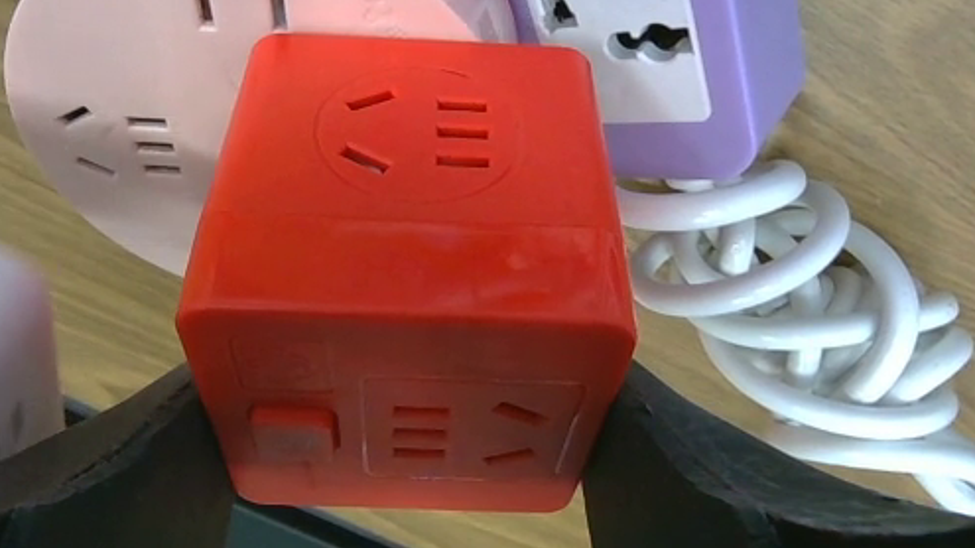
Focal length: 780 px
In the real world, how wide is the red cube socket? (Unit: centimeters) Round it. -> The red cube socket: about 6 cm.
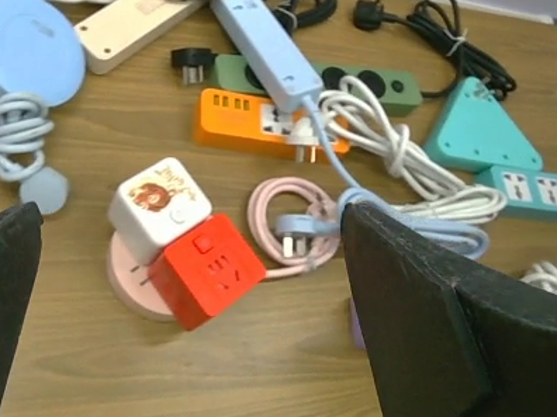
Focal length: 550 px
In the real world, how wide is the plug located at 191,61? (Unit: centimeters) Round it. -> The plug located at 191,61: about 4 cm.
